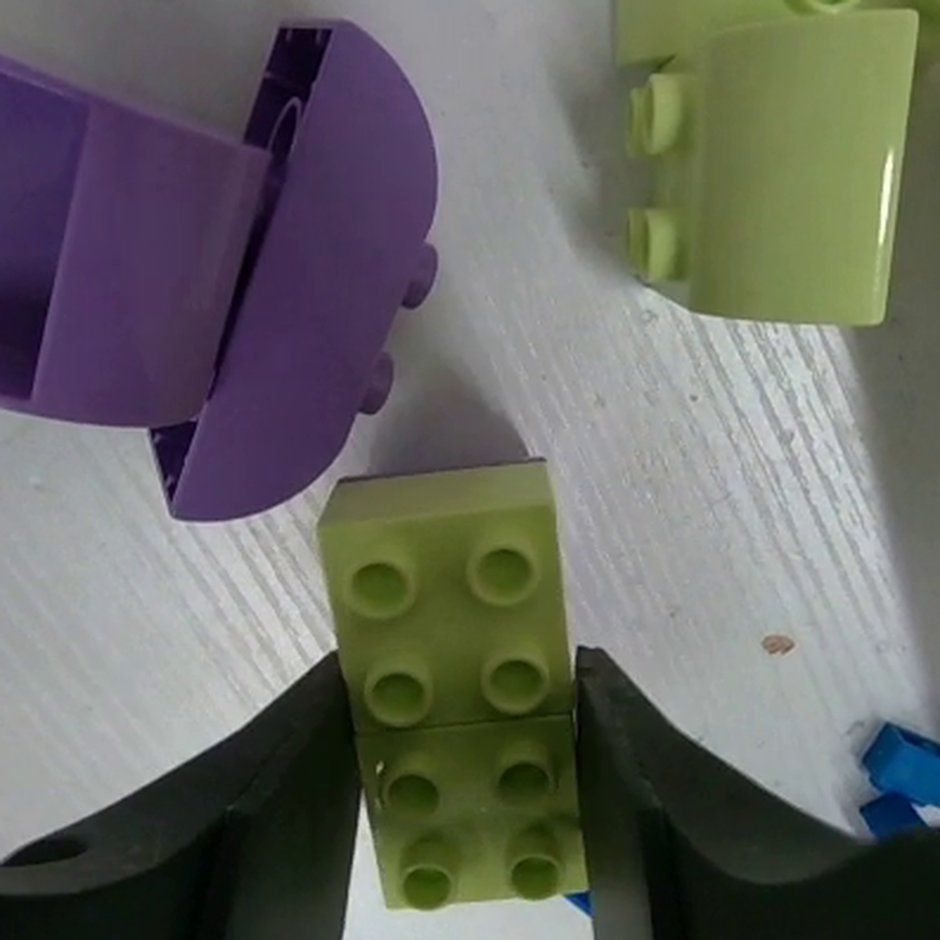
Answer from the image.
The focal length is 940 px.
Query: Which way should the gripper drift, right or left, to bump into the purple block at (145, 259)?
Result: left
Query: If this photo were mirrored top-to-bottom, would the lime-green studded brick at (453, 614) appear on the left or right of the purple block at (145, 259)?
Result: right
